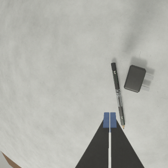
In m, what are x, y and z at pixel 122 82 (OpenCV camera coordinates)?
(0.072, -0.003, 0.221)

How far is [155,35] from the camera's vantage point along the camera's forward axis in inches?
6.82

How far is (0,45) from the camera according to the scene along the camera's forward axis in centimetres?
36.4

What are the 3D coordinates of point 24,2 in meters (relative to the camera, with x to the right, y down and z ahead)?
(-0.181, -0.224, 0.272)

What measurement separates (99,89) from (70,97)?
0.238 ft

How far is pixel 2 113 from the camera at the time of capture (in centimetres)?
48.3

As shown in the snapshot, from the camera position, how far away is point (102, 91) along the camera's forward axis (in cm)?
24.3

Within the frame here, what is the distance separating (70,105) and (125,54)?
0.549 feet

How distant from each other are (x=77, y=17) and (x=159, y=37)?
16.0 cm

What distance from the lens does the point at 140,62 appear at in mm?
197

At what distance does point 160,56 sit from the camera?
0.179m

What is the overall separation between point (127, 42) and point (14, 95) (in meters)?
0.386

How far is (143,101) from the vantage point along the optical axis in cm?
21.3

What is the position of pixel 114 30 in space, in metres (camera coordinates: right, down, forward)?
(0.052, -0.095, 0.201)

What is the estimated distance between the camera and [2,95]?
42.9cm

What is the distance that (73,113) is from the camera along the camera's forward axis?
0.290 metres
